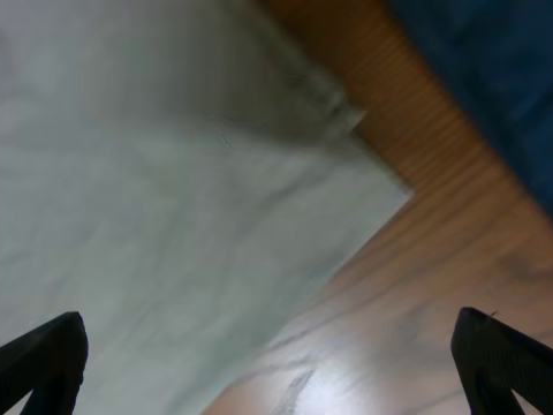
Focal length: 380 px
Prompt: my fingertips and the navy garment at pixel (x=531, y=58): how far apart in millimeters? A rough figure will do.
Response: The gap is 211 millimeters.

